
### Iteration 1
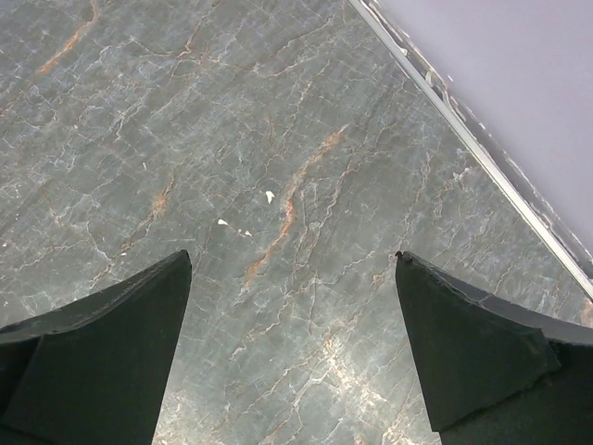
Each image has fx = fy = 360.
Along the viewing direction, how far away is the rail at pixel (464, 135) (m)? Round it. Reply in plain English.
The depth is 0.35 m.
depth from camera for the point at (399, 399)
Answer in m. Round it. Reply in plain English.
Looks like 0.30 m.

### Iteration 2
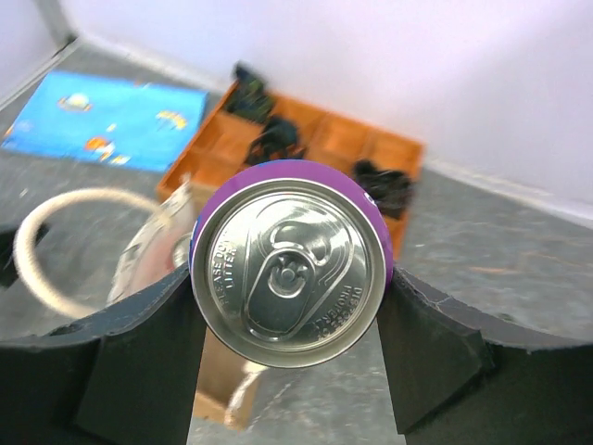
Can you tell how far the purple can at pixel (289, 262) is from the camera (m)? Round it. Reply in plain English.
Looks like 0.10 m.
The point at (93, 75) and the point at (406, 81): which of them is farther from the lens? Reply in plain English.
Farther: the point at (93, 75)

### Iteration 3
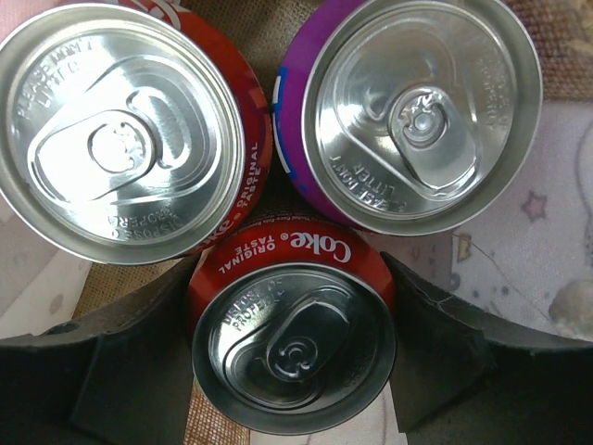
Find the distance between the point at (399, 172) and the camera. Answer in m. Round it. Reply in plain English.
I'd estimate 0.08 m.

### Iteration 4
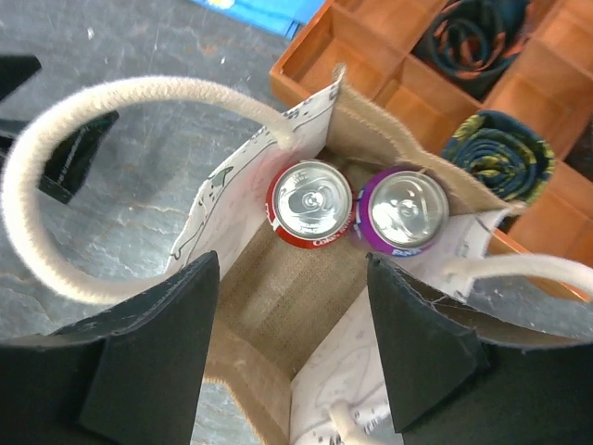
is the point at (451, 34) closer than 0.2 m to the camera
no
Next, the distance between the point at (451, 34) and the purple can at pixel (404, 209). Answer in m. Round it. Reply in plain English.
They're about 0.19 m apart.
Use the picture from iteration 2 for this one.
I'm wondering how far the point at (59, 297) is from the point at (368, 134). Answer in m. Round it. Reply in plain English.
That's roughly 0.51 m.
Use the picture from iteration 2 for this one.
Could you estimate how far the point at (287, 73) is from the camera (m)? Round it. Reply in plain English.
That's 0.61 m.

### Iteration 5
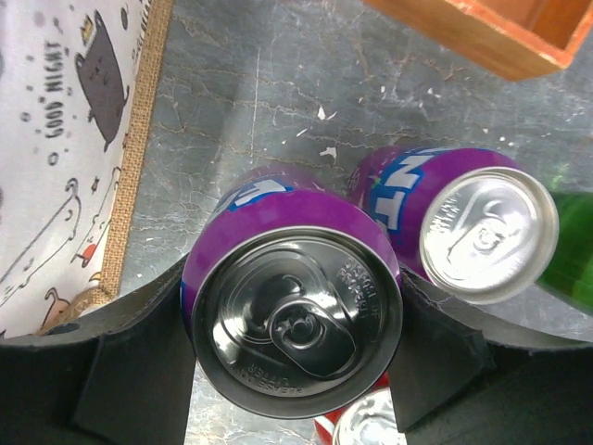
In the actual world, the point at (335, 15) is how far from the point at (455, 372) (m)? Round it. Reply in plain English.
It's about 0.21 m.

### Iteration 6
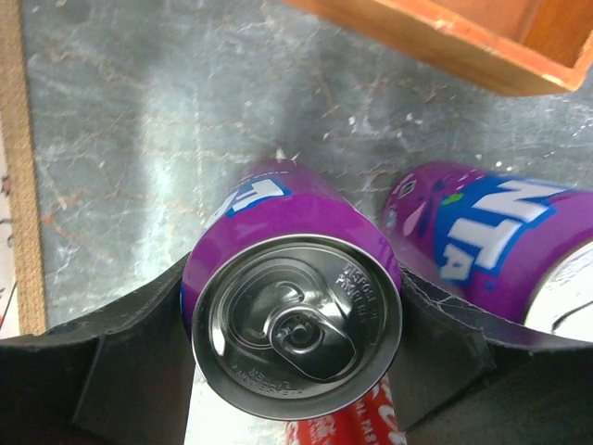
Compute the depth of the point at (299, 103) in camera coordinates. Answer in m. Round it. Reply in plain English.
Depth: 0.18 m.
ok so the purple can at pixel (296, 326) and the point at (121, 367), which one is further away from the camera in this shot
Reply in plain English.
The purple can at pixel (296, 326) is further.
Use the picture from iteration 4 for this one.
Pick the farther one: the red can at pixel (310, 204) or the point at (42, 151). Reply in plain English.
That's the red can at pixel (310, 204).
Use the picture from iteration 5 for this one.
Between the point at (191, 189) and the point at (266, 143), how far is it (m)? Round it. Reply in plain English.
That's roughly 0.06 m.
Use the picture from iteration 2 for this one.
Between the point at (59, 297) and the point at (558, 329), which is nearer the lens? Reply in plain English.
The point at (59, 297) is closer.
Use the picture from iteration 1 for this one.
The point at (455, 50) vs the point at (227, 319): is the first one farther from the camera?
yes
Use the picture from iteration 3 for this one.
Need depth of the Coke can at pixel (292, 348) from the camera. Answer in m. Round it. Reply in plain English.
The Coke can at pixel (292, 348) sits about 0.09 m away.
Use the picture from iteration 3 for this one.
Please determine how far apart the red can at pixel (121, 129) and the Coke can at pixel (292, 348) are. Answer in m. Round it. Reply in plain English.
About 0.06 m, straight-line.
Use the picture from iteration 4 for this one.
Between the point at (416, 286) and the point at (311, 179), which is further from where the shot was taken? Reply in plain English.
It would be the point at (311, 179).
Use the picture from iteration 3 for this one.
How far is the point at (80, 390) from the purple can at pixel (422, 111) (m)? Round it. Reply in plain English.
Estimated: 0.08 m.
